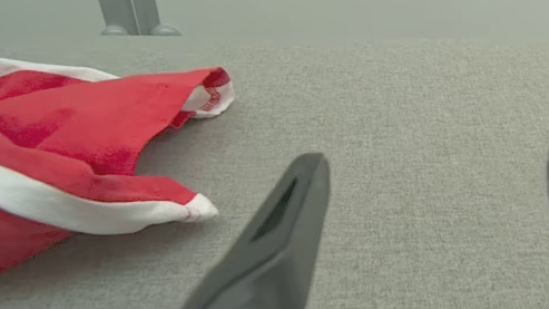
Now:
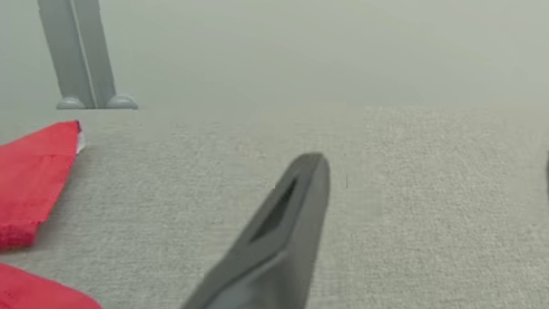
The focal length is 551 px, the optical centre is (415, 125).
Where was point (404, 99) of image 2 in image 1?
[456, 35]
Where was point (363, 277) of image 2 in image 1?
[431, 223]
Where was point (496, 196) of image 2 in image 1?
out of view
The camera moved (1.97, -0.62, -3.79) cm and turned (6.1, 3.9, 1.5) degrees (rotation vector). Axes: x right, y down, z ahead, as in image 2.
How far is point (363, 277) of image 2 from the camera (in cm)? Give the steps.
In image 1: (431, 223)
Lens distortion: small
Without the rotation = (431, 223) rotated by (-6.1, -3.9, -1.5) degrees = (397, 285)
Disparity in x = 397 − 363 = 34 px
Pixels from centre = 397 − 415 = -18 px
Depth = (focal length × move right − pixels from centre × move ahead) ÷ disparity = (551 × 1.97 − (-18) × (-3.79)) ÷ 34 = (1085.47 − 68.22) ÷ 34 = 1017.25 ÷ 34 = 29.9 cm
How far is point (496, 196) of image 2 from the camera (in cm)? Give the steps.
In image 1: out of view, so can't triangulate
Estimated depth ≈ 38.5 cm
